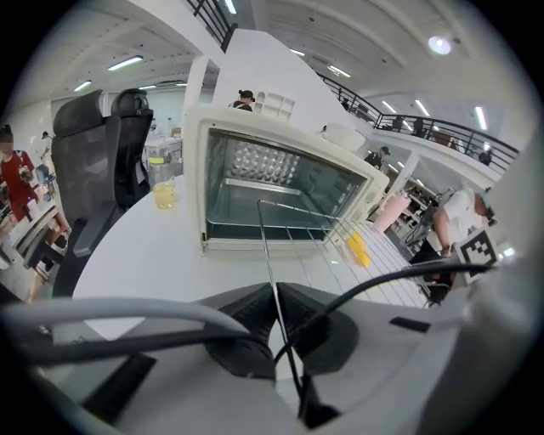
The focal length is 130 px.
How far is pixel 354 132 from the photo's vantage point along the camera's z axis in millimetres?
222

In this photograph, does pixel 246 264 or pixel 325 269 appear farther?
pixel 325 269

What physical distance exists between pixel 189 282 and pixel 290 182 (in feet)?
1.475

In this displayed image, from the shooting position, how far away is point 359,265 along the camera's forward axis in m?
0.362

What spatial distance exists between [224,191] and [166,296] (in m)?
0.281

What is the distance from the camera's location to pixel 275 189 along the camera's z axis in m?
0.442

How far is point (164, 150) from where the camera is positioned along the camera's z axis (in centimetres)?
23.4

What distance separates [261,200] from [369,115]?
20.120ft

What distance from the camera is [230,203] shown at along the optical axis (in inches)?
12.11

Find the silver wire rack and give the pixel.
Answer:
(327, 242)

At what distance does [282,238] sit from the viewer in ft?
1.096

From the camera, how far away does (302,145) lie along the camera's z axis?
0.166 meters

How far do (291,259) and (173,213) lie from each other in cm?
34.8

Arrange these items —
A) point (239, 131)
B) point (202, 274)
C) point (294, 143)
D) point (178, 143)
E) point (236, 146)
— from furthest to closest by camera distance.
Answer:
point (236, 146)
point (178, 143)
point (202, 274)
point (294, 143)
point (239, 131)

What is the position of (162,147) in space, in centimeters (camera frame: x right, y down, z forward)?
(-27.1, -17.3, 23.1)

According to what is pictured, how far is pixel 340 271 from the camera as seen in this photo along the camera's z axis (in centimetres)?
32.8

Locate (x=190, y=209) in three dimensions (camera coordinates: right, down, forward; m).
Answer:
(-0.136, -0.014, 0.189)

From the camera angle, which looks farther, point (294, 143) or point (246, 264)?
point (246, 264)
